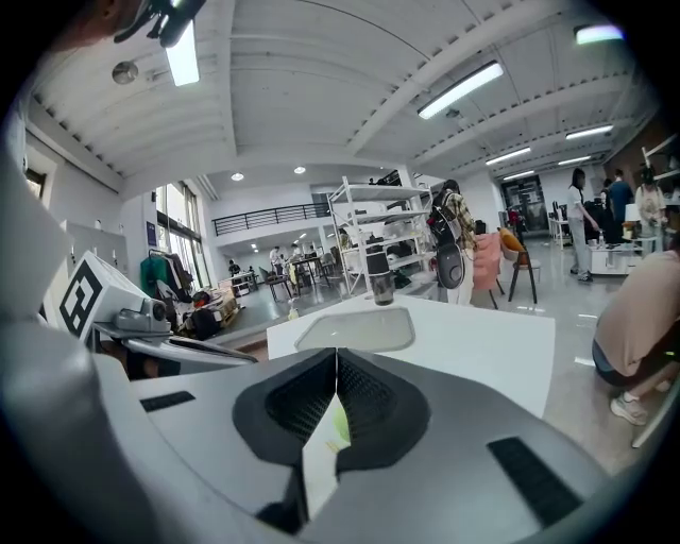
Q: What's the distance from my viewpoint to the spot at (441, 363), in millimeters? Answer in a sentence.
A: From the viewpoint of this photo, the spot at (441, 363) is 268mm away.
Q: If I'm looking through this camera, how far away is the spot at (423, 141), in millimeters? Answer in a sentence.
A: In this image, the depth of the spot at (423, 141) is roughly 2558mm.
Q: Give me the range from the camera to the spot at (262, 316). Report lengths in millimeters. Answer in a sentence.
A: From the viewpoint of this photo, the spot at (262, 316) is 2456mm away.
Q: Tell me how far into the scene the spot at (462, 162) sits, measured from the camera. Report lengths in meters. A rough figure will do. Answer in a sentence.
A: The distance between the lens and the spot at (462, 162) is 3.28m.
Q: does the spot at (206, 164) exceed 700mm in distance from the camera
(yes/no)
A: Yes
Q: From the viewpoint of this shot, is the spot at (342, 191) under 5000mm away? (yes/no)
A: Yes
